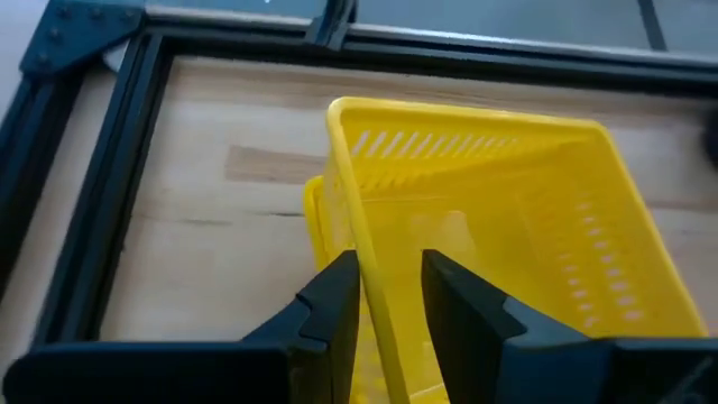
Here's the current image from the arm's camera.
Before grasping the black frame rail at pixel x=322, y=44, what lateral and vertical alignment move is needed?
Jog 0.04 m to the left and 0.07 m up.
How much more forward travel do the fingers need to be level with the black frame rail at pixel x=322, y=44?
0.17 m forward.
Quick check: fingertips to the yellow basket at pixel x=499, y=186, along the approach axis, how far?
The yellow basket at pixel x=499, y=186 is 0.11 m ahead.
